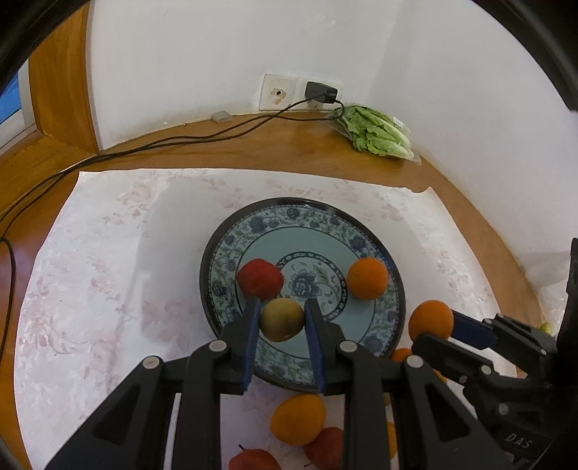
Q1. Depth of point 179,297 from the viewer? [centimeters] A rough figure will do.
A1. 15 cm

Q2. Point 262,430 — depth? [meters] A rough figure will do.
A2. 0.11 m

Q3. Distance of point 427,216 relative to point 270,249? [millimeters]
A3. 277 mm

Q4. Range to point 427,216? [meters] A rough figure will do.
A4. 0.30 m

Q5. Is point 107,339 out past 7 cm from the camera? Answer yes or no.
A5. yes

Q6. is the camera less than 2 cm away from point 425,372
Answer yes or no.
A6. no

